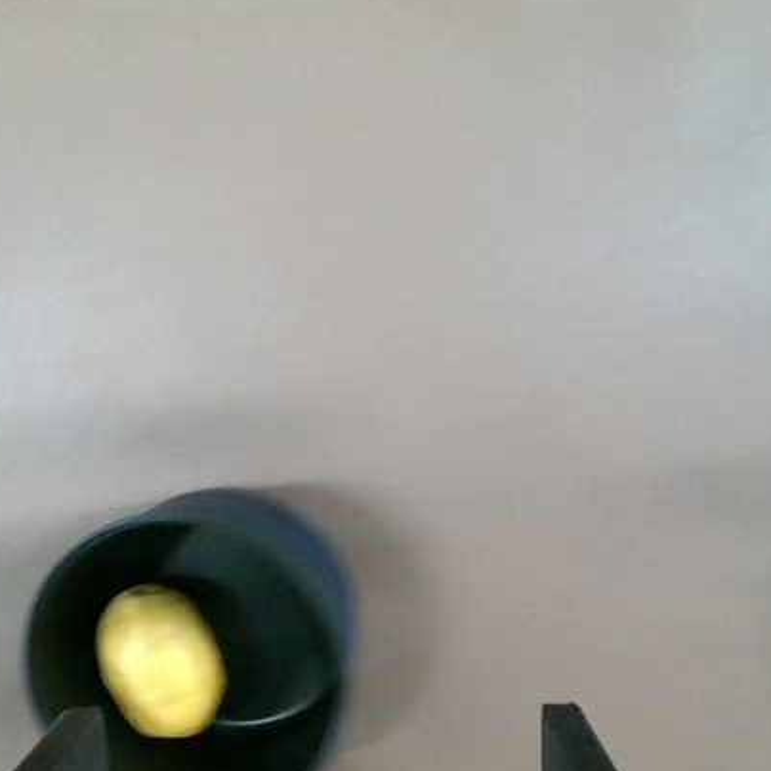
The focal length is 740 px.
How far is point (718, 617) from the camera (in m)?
0.43
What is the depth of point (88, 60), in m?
0.42
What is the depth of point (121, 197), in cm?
43.2
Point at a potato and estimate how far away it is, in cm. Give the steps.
Position in the image: (159, 653)
Edges: (125, 592), (196, 734)
Size in pixels = √((196 − 125)² + (734 − 592)²) = 159 px
Actual size ≈ 9.0 cm
Depth = focal length × actual size ÷ size in pixels = 740 × 9.0 ÷ 159 = 41.9 cm
